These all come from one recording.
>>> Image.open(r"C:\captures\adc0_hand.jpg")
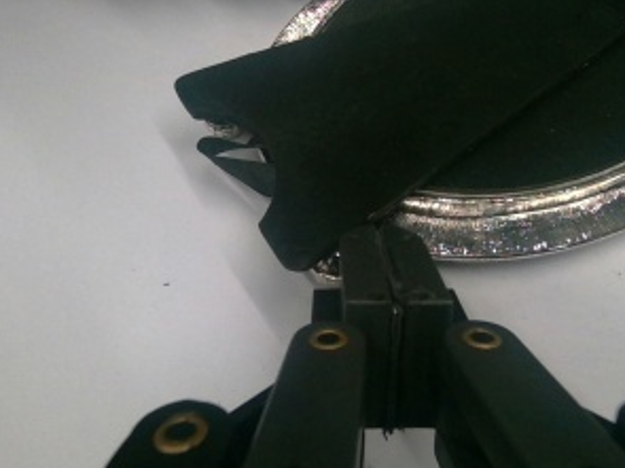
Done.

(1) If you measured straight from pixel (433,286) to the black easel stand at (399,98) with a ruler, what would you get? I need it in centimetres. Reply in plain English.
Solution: Just about 5.3cm.
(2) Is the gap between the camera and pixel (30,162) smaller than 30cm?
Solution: yes
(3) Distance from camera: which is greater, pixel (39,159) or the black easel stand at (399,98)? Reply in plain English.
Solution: Pixel (39,159) is further away.
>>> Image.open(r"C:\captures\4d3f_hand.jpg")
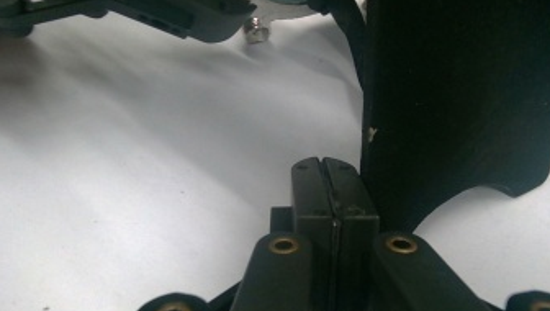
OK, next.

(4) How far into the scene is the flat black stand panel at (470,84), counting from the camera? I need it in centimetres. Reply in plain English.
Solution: Somewhere near 9.6cm.
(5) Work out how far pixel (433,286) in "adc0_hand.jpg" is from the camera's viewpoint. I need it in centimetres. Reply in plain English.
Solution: Close to 7.2cm.
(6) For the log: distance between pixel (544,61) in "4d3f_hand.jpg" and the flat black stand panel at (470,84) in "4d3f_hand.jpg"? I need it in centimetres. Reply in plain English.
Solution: About 2.8cm.
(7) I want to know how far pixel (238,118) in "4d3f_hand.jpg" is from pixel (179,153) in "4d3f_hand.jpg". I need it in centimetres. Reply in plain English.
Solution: It's about 2.5cm.
